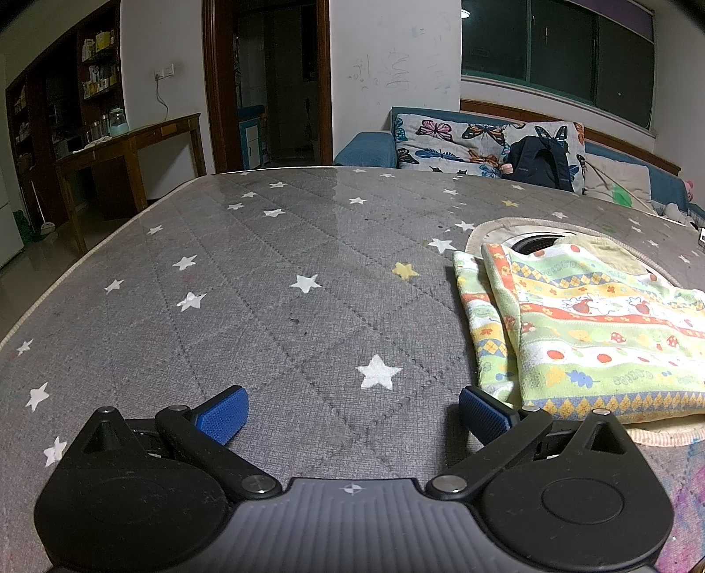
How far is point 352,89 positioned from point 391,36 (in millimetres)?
407

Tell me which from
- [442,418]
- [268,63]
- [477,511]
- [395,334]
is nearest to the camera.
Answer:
[477,511]

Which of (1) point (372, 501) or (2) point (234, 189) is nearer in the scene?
(1) point (372, 501)

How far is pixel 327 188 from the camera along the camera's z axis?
0.40 m

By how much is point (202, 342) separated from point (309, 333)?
0.06 metres

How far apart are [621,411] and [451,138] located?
1.67 metres

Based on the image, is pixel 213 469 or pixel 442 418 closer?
pixel 213 469

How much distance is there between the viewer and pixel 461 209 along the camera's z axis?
1.141ft

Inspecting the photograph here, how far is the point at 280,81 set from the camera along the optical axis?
2975mm

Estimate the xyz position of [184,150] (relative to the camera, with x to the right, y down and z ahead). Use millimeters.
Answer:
(-1180, -1096, 1818)

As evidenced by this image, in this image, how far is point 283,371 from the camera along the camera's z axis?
0.16 meters

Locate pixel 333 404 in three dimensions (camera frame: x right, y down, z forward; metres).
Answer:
(-0.010, 0.043, 0.146)

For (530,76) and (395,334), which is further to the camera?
(530,76)

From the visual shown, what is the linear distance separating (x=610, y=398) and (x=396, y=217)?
0.26 m

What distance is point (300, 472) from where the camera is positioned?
0.12 meters

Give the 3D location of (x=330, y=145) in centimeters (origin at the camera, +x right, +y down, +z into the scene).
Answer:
(-15.7, -99.4, 179.0)

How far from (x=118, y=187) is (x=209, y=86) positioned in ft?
4.00

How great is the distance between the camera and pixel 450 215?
330 mm

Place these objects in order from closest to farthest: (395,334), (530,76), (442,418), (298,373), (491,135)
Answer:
1. (442,418)
2. (298,373)
3. (395,334)
4. (491,135)
5. (530,76)

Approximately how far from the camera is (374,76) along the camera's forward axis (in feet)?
4.93

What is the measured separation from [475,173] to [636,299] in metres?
1.47

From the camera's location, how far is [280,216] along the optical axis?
0.33 meters

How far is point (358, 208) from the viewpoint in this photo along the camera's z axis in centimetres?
34.0
